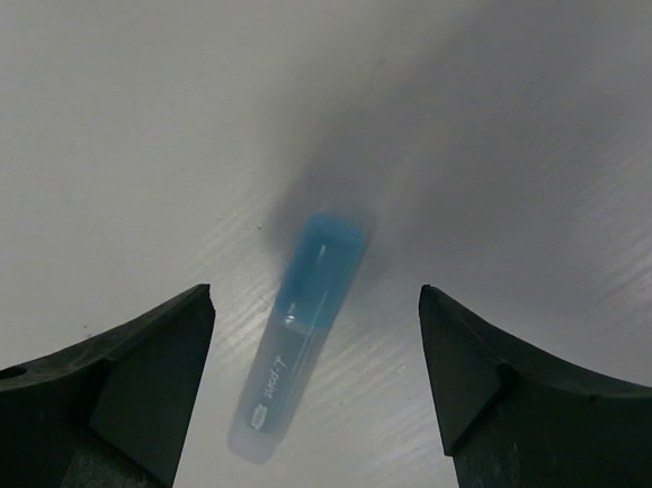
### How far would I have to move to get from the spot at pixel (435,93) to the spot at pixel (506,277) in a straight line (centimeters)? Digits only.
7.4

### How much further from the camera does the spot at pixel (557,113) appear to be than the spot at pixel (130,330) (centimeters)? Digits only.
4.9

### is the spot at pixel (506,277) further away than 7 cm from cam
yes

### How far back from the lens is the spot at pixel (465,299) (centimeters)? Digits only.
17.3

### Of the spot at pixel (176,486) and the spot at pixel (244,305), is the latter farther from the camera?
no

